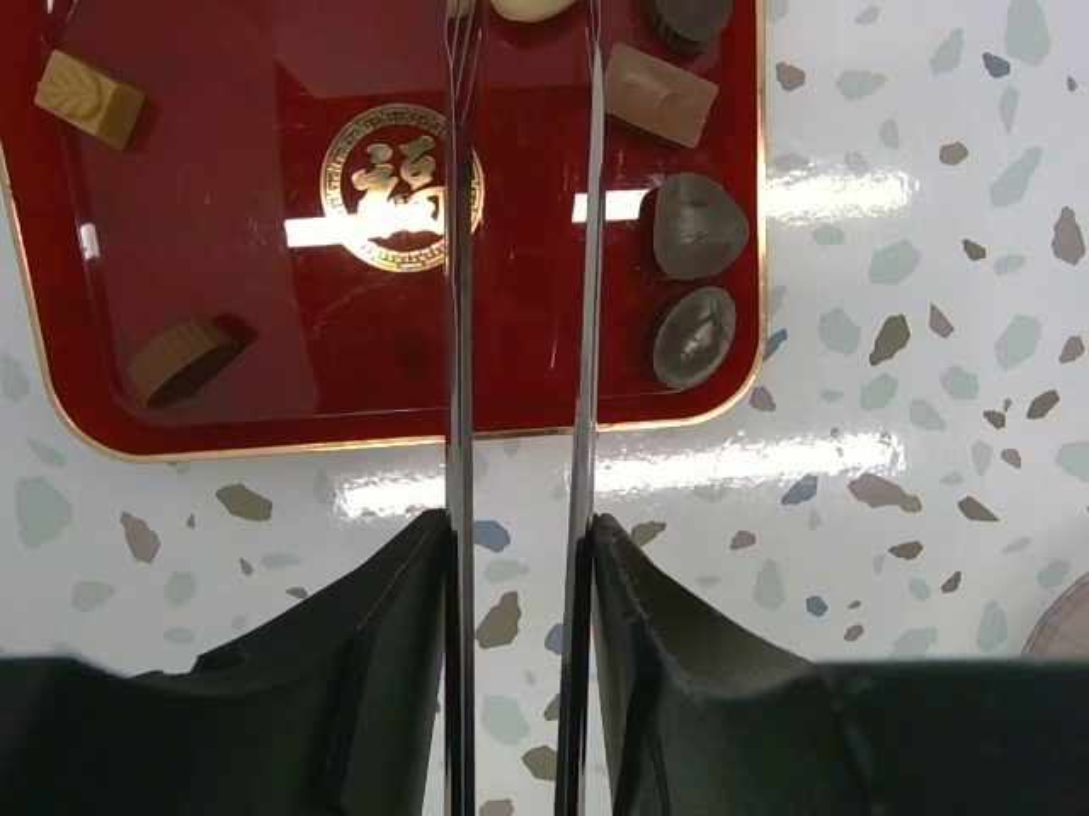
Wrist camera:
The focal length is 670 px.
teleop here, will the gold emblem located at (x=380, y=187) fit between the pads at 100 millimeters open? Yep.
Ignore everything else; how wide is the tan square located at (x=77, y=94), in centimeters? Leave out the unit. 1.8
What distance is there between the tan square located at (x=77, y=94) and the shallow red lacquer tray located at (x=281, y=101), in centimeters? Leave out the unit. 5.9
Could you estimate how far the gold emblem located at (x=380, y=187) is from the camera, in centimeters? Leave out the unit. 22.6
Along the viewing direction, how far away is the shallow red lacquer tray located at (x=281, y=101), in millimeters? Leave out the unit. 220
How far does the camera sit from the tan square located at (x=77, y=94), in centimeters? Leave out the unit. 20.3
